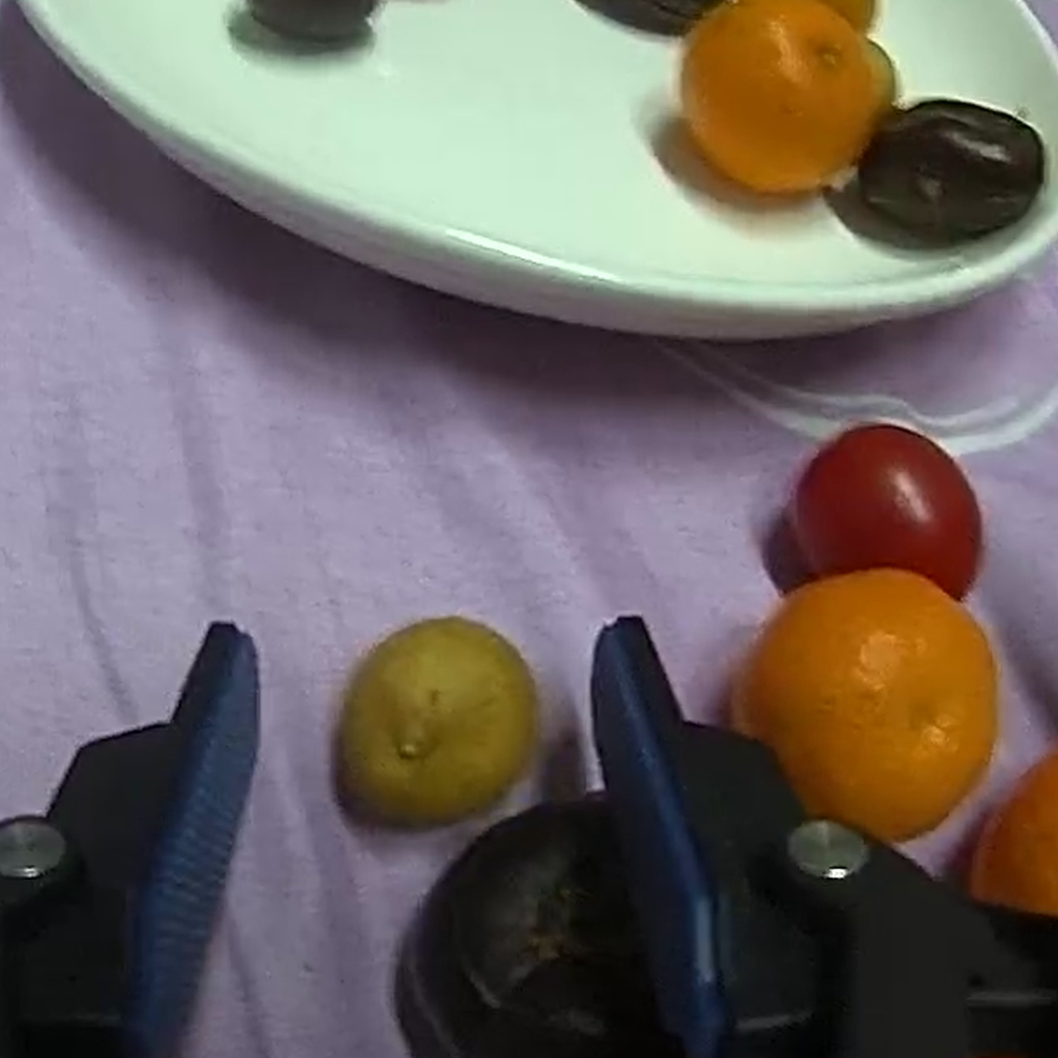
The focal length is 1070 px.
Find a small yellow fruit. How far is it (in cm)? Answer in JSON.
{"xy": [439, 722], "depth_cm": 11.7}
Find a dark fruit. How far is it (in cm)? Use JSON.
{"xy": [535, 944], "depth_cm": 9.8}
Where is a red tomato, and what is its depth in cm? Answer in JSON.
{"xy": [885, 505], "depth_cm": 14.5}
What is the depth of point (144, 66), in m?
0.194
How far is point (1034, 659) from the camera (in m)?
0.157
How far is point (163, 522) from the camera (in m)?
0.149
